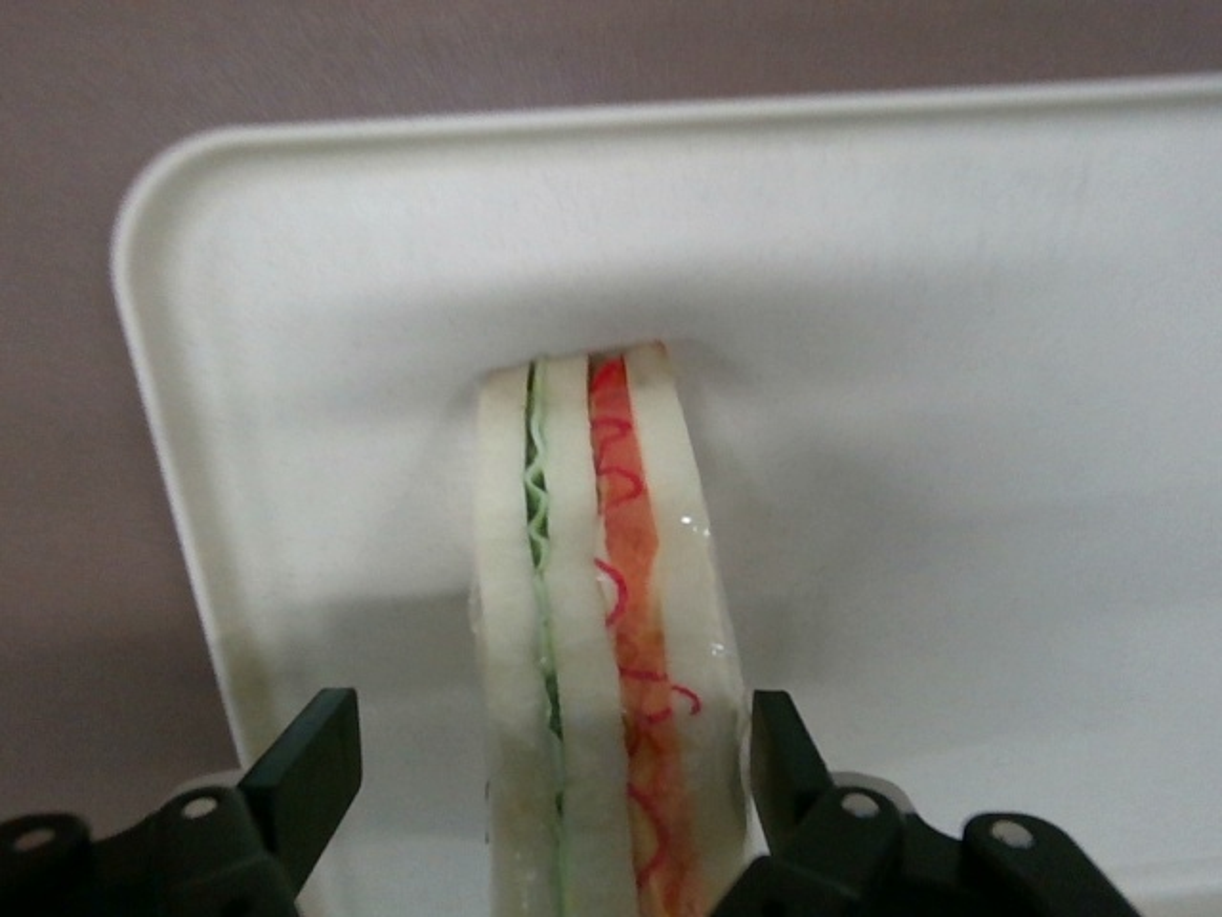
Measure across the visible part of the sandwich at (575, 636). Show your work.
Actual size ≈ 5.1 cm
Endpoints: (476, 644), (729, 626)
Size in the image = √((729 - 476)² + (644 - 626)²) = 254 px
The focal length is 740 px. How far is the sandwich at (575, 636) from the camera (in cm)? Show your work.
Distance = focal length · actual size / size in the image = 740 · 5.1 / 254 = 14.9 cm
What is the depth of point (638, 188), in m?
0.178
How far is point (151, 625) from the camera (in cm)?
20.6
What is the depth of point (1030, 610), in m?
0.222
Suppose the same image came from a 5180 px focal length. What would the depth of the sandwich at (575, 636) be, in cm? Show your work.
Distance = focal length · actual size / size in the image = 5180 · 5.1 / 254 = 104.0 cm
